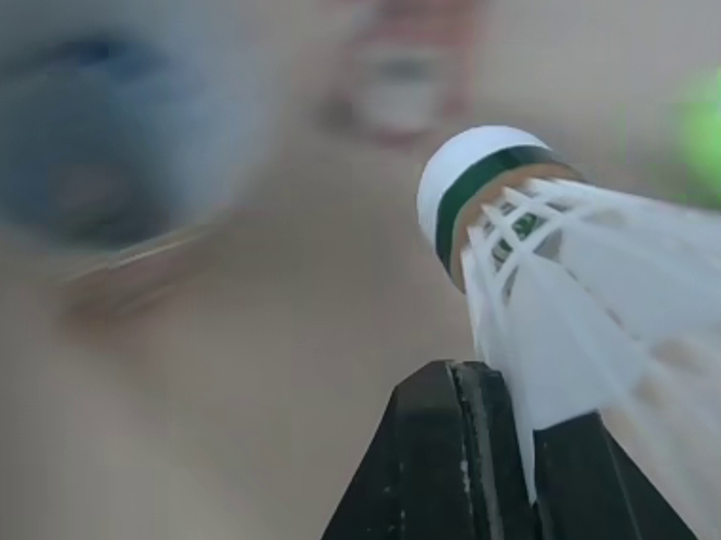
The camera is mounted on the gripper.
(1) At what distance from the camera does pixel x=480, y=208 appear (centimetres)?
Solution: 10.0
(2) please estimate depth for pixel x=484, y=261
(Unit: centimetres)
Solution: 9.4
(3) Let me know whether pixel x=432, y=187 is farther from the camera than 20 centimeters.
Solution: no
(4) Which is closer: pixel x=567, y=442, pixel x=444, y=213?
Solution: pixel x=567, y=442
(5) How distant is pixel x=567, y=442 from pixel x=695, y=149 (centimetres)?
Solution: 34.2
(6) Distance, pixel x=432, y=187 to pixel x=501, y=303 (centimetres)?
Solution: 3.0
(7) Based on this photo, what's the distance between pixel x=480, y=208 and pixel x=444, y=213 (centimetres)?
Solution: 0.9
